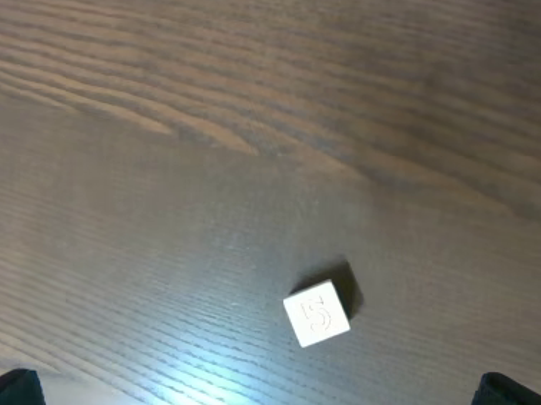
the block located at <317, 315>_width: 32 mm
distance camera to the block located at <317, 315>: 270 mm
